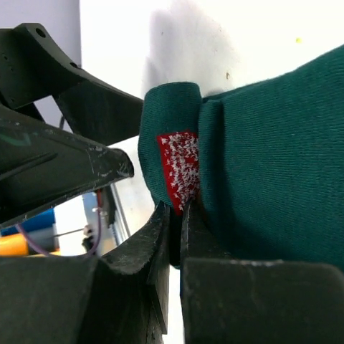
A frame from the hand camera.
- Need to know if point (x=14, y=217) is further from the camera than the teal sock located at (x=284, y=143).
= yes
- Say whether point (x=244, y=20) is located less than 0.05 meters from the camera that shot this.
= no
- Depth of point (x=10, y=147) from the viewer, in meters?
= 0.139
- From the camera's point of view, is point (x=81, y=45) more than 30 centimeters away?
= yes
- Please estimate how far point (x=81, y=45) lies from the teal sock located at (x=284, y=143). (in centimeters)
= 54.4
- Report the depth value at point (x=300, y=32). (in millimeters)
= 86
